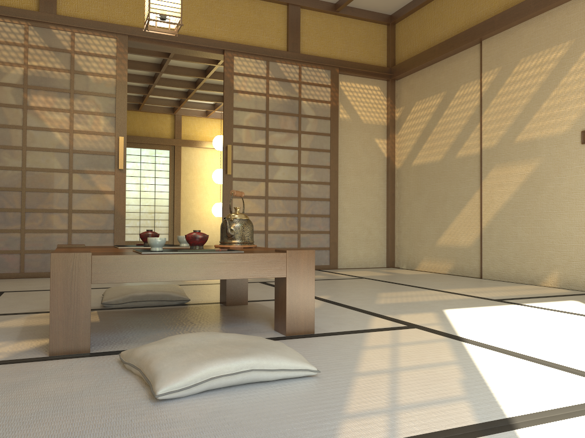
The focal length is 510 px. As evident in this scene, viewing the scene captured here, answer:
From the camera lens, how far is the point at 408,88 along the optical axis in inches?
230

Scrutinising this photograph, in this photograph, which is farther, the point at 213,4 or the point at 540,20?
the point at 213,4

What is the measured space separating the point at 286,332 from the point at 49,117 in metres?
3.51

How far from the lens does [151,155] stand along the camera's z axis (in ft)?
35.1

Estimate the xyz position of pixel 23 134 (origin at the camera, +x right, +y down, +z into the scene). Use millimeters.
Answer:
(-2337, -733, 4404)

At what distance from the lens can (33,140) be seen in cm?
444

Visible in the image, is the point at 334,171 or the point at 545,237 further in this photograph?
the point at 334,171

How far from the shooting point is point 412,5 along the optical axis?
5.62 meters

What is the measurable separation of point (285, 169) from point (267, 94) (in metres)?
0.81

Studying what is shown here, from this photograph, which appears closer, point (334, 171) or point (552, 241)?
point (552, 241)

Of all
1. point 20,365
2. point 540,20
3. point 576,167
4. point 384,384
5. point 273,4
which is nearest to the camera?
point 384,384

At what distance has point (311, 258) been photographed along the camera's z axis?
2.11 metres

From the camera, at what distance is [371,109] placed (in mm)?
5960

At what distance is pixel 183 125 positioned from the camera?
36.0 feet

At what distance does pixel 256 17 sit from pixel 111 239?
2.77m

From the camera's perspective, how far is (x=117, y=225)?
4700 millimetres

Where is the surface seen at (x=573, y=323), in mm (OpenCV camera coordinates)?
(1331, 494, 2401)

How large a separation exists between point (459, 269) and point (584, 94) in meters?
1.97

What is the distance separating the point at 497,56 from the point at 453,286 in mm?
2187

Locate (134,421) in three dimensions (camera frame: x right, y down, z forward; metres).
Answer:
(-0.36, 0.46, 1.14)

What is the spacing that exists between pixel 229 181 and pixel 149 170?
6.09m

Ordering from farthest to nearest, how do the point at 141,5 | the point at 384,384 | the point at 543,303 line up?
1. the point at 141,5
2. the point at 543,303
3. the point at 384,384

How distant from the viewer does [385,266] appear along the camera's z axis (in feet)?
19.7
